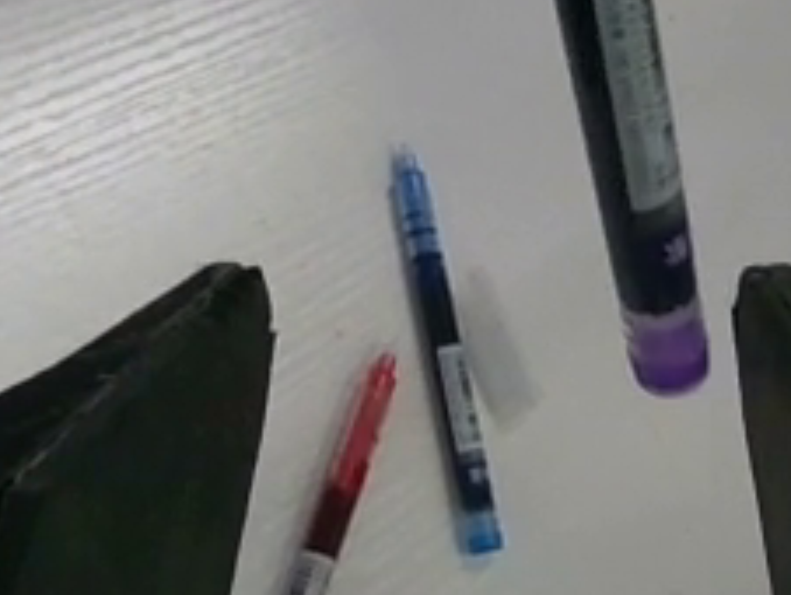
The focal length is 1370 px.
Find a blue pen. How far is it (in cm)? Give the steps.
Location: (414, 204)
Edges: (404, 148), (482, 553)
Apparent size = √((482 - 404)² + (553 - 148)²) = 412 px
Real size ≈ 11.7 cm
Distance from the camera = focal length · real size / apparent size = 1370 · 11.7 / 412 = 38.9 cm
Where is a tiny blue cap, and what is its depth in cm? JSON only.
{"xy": [477, 530], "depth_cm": 37.3}
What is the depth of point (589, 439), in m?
0.408
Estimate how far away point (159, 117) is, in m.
0.373
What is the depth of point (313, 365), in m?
0.371
